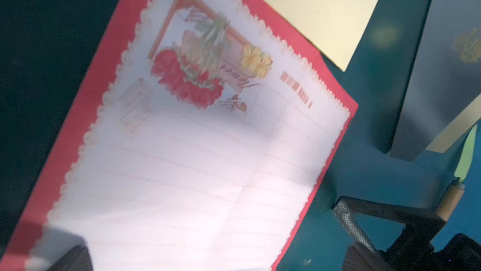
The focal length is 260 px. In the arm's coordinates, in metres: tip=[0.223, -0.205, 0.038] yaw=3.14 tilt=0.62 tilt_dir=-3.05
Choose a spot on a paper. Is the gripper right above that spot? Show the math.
Paper: pixel (222, 109)
Where the gripper would land: (182, 199)
Offset right in the picture ≈ 0.022 m
Offset up in the picture ≈ 0.036 m
Picture right, in the arm's axes = (cos(yaw), sin(yaw)) = (cos(3.14), sin(3.14)) = (-1.000, 0.002)
Picture up, in the arm's axes = (-sin(yaw), cos(yaw)) = (-0.002, -1.000)
Move = offset right × picture right + offset up × picture up = 0.022 × (-1.000, 0.002) + 0.036 × (-0.002, -1.000) = (-0.022, -0.036) m
Target = tip + move = (0.223, -0.205) + (-0.022, -0.036) = (0.201, -0.241) m
Length of the move = √((-0.022)² + (-0.036)²) = 0.042 m
Lined up (within 0.02 m)? 0.042 ≥ 0.02, so no
